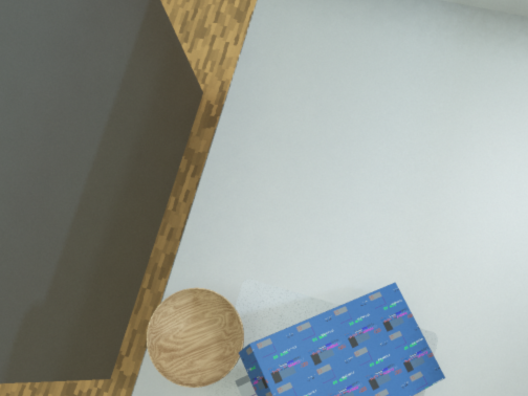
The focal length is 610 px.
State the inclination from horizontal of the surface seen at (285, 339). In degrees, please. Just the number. 26
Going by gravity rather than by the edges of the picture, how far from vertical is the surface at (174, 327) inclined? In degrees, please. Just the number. 56
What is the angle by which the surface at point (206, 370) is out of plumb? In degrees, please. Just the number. 52
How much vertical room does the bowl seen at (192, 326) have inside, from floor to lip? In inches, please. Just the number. 1.9
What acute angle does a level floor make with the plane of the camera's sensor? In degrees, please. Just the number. 17
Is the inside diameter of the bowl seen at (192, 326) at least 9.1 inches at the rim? no
